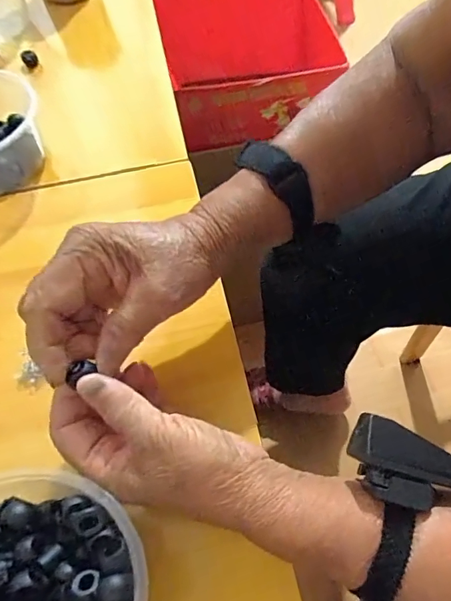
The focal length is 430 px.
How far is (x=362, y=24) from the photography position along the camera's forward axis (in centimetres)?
158.3

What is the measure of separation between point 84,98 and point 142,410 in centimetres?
68.4

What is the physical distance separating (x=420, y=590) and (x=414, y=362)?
0.693m

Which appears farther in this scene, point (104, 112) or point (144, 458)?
point (104, 112)

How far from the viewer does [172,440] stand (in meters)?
0.229

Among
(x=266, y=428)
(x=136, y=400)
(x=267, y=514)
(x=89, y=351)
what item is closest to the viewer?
(x=267, y=514)

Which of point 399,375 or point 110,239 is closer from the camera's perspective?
point 110,239

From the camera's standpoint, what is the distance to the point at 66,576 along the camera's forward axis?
0.764 feet

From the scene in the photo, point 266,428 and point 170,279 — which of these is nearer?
point 170,279

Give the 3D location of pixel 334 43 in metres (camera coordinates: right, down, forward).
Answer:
(0.306, -0.659, 1.181)

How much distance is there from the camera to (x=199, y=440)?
0.764ft

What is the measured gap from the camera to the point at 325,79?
836 mm

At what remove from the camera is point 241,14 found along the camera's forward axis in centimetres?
106.7

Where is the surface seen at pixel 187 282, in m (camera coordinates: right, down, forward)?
(-0.018, -0.007, 0.272)

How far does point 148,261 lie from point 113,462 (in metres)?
0.115

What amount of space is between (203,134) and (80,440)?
0.739 metres

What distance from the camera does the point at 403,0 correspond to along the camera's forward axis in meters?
1.716

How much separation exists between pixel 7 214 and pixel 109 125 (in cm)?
44.9

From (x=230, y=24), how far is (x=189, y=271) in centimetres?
100.1

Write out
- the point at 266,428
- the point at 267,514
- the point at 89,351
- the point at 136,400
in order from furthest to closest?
the point at 266,428
the point at 89,351
the point at 136,400
the point at 267,514

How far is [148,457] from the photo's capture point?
9.04 inches

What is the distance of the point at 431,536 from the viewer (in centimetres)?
19.5

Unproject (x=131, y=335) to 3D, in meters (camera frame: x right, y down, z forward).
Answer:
(-0.050, 0.024, 0.266)
